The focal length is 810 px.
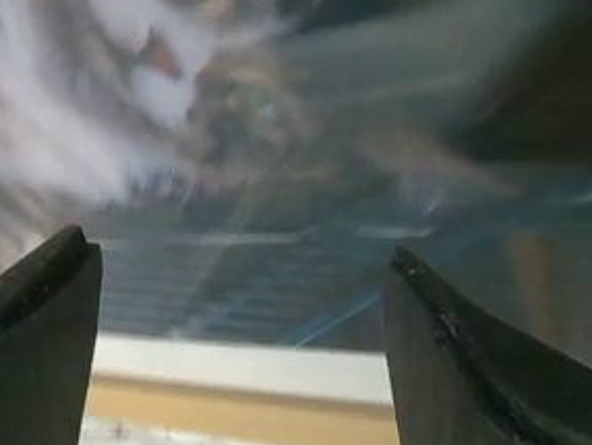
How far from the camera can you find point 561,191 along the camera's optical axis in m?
0.169

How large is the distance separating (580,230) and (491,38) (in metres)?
0.049

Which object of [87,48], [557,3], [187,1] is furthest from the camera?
[87,48]

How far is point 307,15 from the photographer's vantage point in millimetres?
164

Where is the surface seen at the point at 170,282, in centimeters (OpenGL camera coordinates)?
(-3.9, -1.8, -25.3)

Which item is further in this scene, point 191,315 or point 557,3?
point 191,315

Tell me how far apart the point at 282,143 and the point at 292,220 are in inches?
1.00

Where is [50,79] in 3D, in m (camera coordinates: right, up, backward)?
(-0.065, 0.038, -0.210)

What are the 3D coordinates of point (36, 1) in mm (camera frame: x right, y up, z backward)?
(-64, 54, -192)

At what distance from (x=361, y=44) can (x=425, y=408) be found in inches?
3.26

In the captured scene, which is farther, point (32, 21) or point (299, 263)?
point (299, 263)

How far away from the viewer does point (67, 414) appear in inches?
5.22

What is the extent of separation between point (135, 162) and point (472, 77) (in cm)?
10.1

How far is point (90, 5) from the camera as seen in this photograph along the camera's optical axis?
0.612 ft

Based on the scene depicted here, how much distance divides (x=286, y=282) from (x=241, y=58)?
0.073 m

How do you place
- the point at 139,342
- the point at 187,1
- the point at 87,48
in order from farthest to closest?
the point at 139,342, the point at 87,48, the point at 187,1

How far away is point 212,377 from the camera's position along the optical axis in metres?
0.285

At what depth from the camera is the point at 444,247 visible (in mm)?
194

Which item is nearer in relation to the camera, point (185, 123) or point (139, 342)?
point (185, 123)

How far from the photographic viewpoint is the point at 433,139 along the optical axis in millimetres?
173

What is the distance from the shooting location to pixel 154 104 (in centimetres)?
20.1

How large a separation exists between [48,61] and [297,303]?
0.313 feet

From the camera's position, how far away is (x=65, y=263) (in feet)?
0.431
